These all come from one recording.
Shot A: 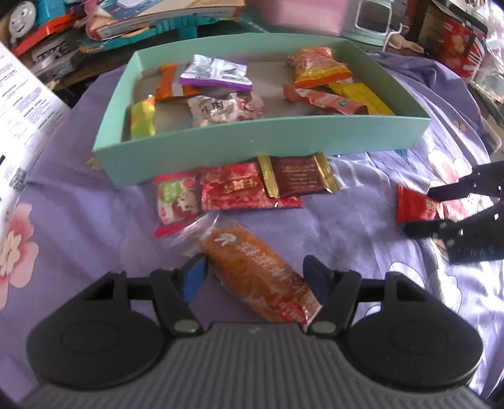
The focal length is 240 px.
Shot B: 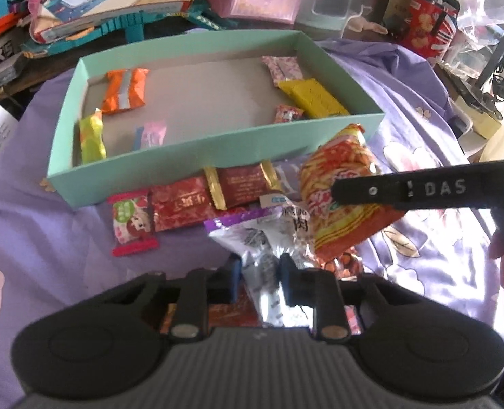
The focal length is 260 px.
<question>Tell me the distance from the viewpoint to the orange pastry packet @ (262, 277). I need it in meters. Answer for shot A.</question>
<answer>0.132 metres</answer>
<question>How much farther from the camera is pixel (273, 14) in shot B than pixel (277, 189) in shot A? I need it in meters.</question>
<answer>0.267 metres</answer>
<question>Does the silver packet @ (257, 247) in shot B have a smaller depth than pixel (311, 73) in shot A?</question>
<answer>yes</answer>
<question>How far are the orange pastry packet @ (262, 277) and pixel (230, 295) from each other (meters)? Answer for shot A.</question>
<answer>0.050 metres</answer>
